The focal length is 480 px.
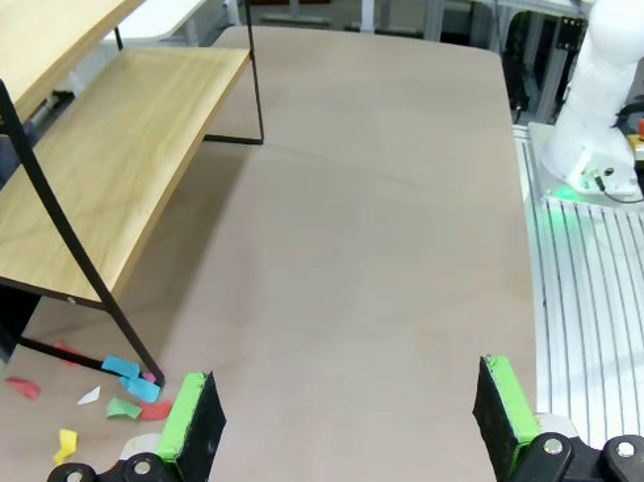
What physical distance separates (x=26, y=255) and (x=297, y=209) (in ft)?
1.150

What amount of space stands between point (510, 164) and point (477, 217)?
136 millimetres

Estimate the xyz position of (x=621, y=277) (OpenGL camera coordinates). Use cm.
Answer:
(52.2, -6.6, -72.0)

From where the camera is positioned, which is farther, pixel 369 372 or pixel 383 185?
pixel 383 185

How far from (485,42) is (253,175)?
6.897 ft

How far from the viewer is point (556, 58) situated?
1.746 meters

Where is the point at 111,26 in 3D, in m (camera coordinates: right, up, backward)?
(-0.148, 0.150, -0.290)

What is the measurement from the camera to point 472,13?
2.384 meters

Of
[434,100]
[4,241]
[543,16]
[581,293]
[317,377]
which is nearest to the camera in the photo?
[4,241]

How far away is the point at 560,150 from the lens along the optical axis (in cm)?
83.7

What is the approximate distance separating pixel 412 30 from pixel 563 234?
8.309 feet

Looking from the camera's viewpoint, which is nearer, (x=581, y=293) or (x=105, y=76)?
(x=105, y=76)

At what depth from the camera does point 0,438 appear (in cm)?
41.5

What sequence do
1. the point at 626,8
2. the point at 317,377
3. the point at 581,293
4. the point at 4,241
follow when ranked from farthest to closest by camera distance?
the point at 581,293 > the point at 626,8 > the point at 317,377 > the point at 4,241

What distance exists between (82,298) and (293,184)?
36.7cm

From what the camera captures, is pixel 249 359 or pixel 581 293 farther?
pixel 581 293

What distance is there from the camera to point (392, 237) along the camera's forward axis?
59.7 cm

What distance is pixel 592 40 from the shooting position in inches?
25.71

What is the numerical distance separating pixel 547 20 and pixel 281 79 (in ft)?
5.979

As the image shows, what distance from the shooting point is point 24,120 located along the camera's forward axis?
0.229 meters

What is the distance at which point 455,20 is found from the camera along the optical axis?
2645 millimetres

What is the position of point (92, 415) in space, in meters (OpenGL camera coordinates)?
(-0.242, -0.186, -0.443)

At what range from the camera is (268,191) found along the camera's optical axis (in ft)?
2.141
